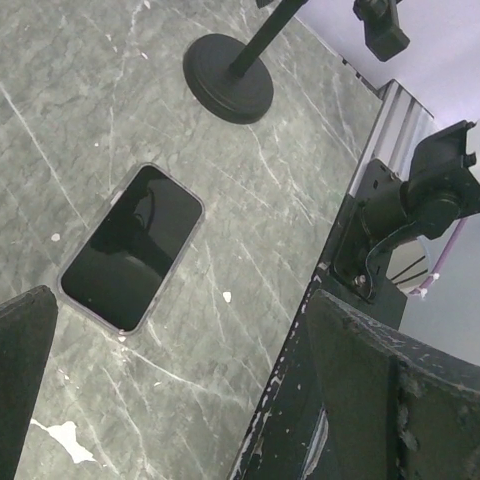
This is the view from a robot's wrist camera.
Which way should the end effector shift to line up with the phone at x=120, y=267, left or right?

left

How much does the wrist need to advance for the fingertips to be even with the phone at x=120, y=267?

0.120 meters

